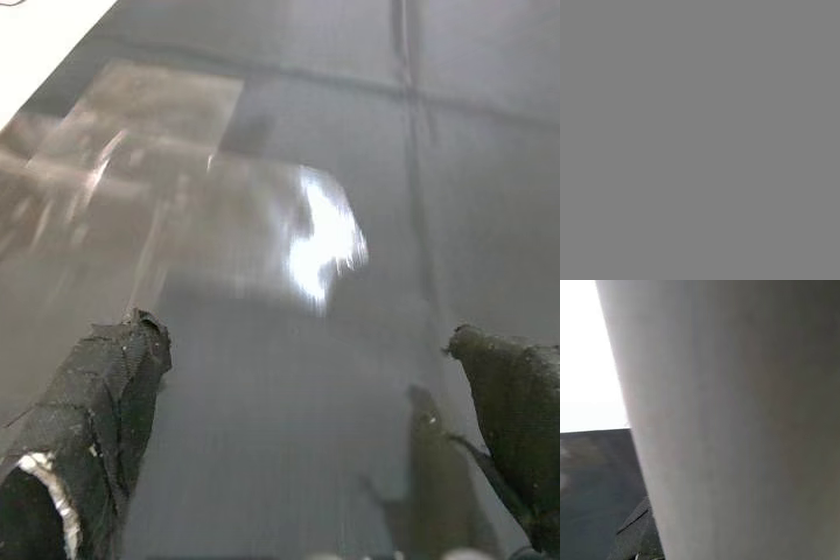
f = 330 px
Tell me how far into the scene the leg located at column 793, row 412 sits, measured from the camera. Measure in cm. Around 4 cm.
What's the z-distance of pixel column 785, row 519 from the camera in cm? Around 5 cm.
How far back from the lens is pixel column 723, row 372 in cm? Around 4 cm.
How far would I have to move to get from pixel column 703, row 351 to pixel column 786, row 359 in a straight line in cm? Around 1 cm.
